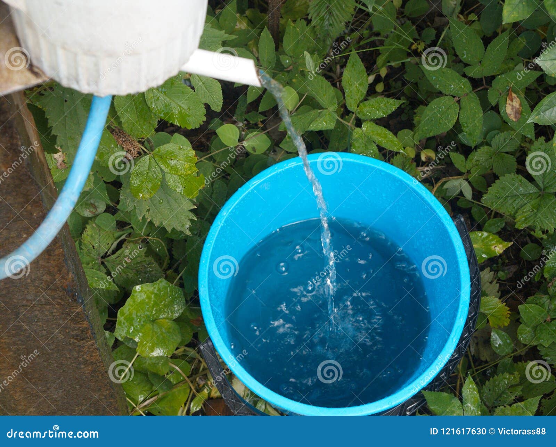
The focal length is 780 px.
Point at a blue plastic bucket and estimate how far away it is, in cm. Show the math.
Pixel: (354, 203)
Edge pixels: (212, 225), (468, 279)
Span in the image = sqrt((468 - 212)^2 + (279 - 225)^2) = 262 px
True span ≈ 30.9 cm
Distance from the camera = focal length * true span / span in the image = 780 * 30.9 / 262 = 92.0 cm
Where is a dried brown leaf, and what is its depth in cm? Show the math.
Pixel: (513, 106)
Edge pixels: (510, 86), (515, 121)
Span in the image = sqrt((515 - 510)^2 + (121 - 86)^2) = 35 px
True span ≈ 4.4 cm
Distance from the camera = focal length * true span / span in the image = 780 * 4.4 / 35 = 98.1 cm
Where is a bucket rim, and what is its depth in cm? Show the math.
Pixel: (336, 410)
Edge pixels: (201, 288), (467, 303)
Span in the image = sqrt((467 - 201)^2 + (303 - 288)^2) = 266 px
True span ≈ 28.5 cm
Distance from the camera = focal length * true span / span in the image = 780 * 28.5 / 266 = 83.6 cm
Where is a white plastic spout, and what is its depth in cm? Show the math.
Pixel: (223, 66)
Edge pixels: (189, 59), (257, 74)
Span in the image = sqrt((257 - 189)^2 + (74 - 59)^2) = 70 px
True span ≈ 5.6 cm
Distance from the camera = focal length * true span / span in the image = 780 * 5.6 / 70 = 62.4 cm
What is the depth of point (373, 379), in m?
0.95
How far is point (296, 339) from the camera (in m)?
0.97
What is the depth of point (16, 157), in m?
0.69
